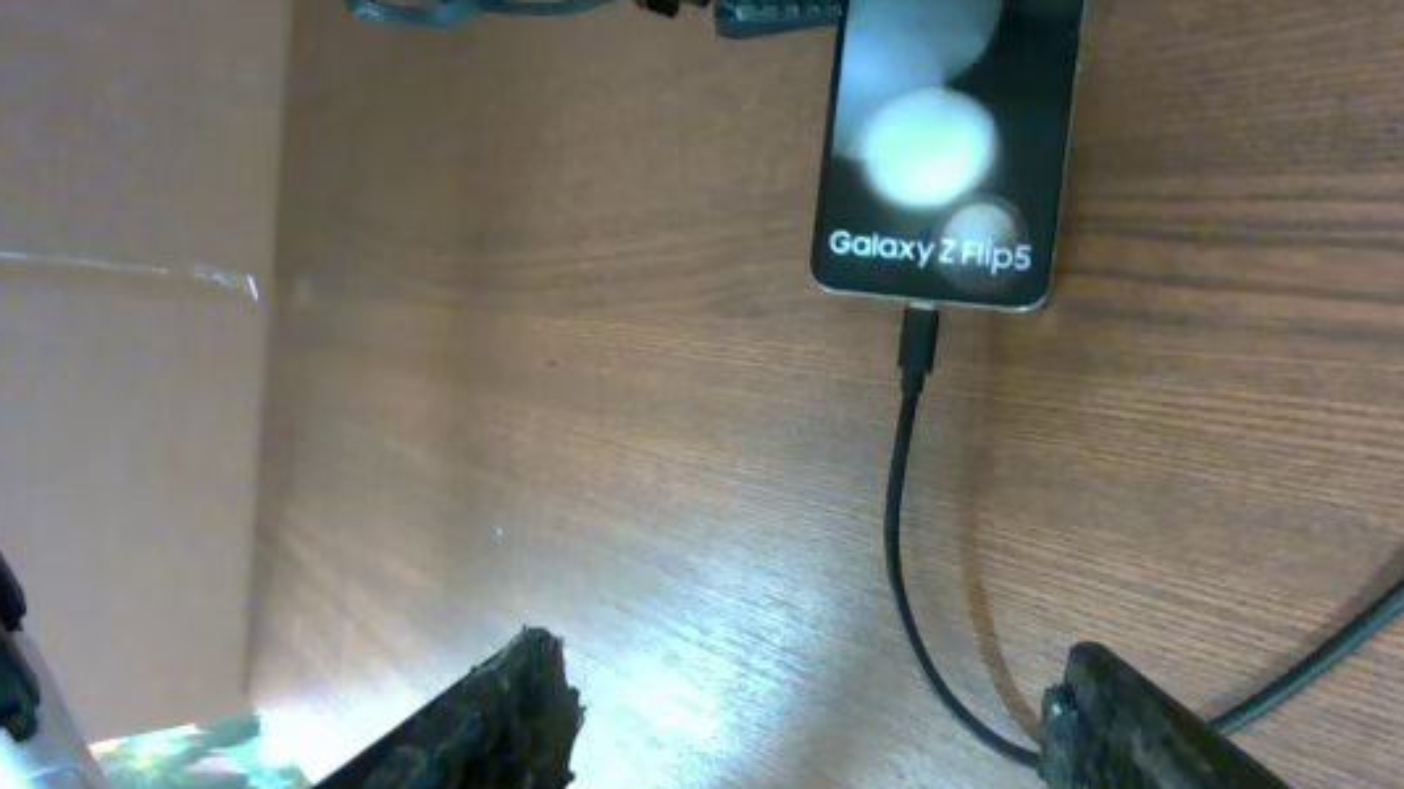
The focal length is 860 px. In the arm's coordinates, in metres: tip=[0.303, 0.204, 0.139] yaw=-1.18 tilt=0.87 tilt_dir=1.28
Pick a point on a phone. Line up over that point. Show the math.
Phone: at (958, 56)
Going straight down, the gripper lands at: (1246, 547)
Gap right in the image ≈ -0.067 m
Gap up in the image ≈ 0.136 m
Image right, in the arm's axes = (cos(yaw), sin(yaw)) = (cos(-1.18), sin(-1.18)) = (0.381, -0.925)
Image up, in the arm's axes = (-sin(yaw), cos(yaw)) = (0.925, 0.381)
Move = gap right × image right + gap up × image up = -0.067 × (0.381, -0.925) + 0.136 × (0.925, 0.381) = (0.100, 0.114) m
Goal = tip + move = (0.303, 0.204) + (0.100, 0.114) = (0.403, 0.318) m
Distance to move = √(0.100² + 0.114²) = 0.152 m
Lined up before the move (within 0.02 m)? 0.152 ≥ 0.02, so no
